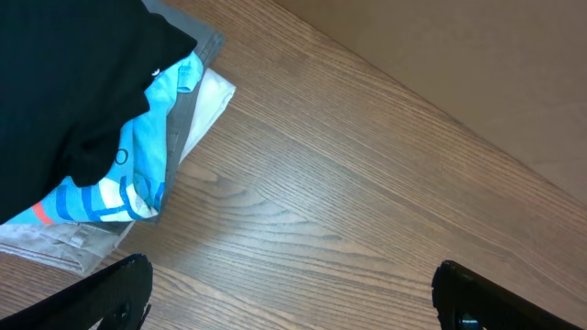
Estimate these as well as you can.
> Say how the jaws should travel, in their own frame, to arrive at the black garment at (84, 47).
It's 15.7 cm to the left, 5.5 cm up and 16.7 cm forward in the gripper's frame.
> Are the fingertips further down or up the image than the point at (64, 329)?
The fingertips are further up in the image.
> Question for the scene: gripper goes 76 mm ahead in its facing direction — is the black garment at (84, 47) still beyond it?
Yes
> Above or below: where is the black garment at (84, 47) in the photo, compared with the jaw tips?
The black garment at (84, 47) appears above the jaw tips in the photo.
